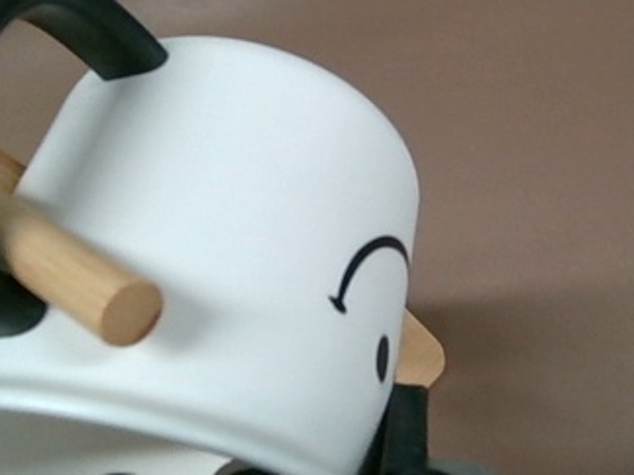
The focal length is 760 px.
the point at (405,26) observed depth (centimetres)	48.9
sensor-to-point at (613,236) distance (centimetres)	42.5
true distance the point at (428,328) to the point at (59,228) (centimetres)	32.0
